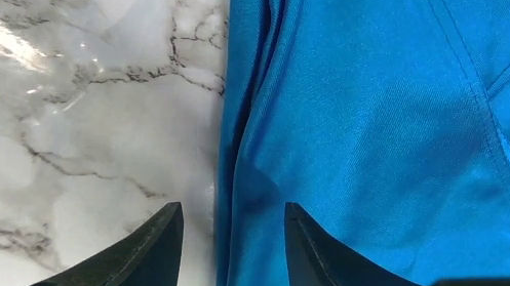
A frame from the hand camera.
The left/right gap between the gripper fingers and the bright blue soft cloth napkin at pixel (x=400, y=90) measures 66 mm right.
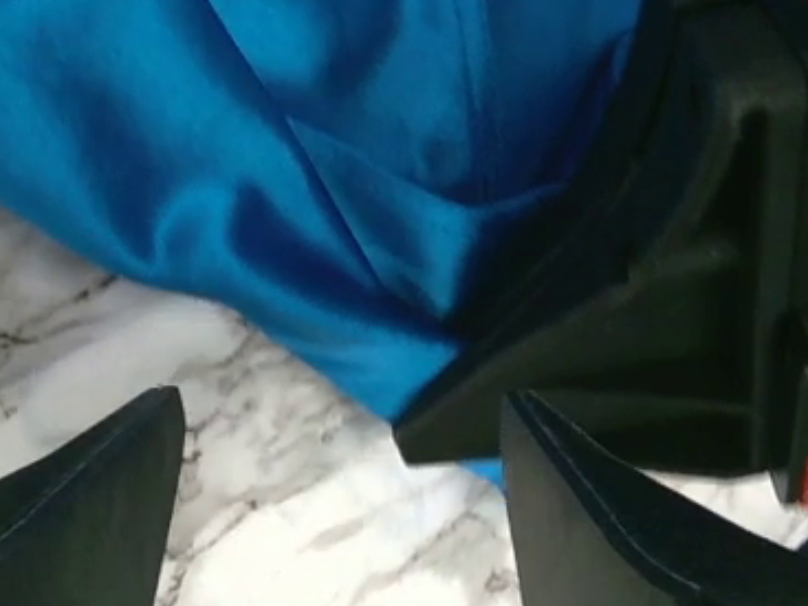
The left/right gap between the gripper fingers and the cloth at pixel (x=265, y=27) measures 14 mm left.
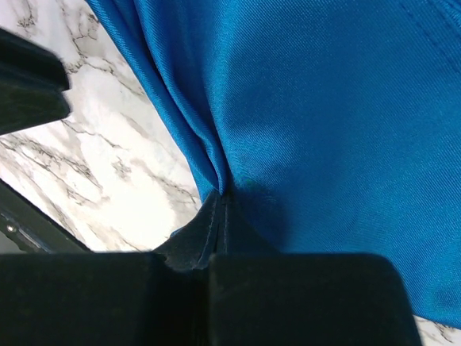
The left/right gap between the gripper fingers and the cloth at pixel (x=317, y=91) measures 34 mm right.
